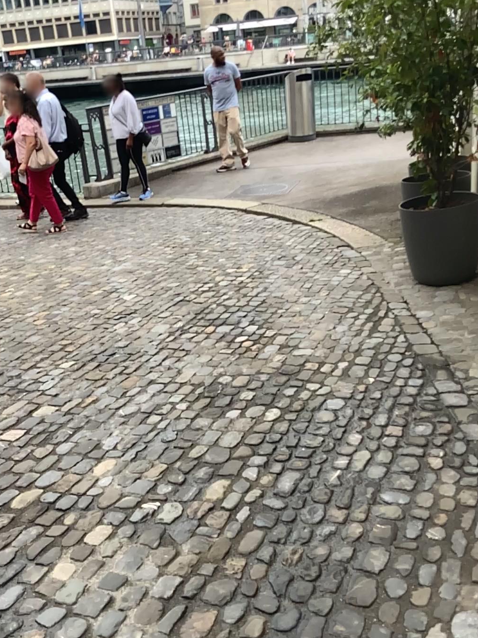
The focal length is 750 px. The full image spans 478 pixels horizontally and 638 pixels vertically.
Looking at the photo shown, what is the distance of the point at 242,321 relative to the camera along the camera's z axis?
4.73m

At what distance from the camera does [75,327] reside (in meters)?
4.91

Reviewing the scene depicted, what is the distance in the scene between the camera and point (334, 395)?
143 inches

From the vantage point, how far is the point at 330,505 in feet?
8.94

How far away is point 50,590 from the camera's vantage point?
7.75 feet

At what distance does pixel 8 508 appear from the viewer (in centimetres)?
285

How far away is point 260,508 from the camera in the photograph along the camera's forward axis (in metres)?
2.74

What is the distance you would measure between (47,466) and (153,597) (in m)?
1.04

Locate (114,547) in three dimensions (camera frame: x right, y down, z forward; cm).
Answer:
(-43, 79, 256)

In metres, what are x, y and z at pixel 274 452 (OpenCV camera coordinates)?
(0.15, 0.56, 3.13)

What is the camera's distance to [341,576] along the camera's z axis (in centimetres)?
233

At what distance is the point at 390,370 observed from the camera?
3.84 meters

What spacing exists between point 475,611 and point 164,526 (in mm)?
1088

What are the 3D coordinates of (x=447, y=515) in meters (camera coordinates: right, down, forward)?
(0.72, 0.68, 2.59)
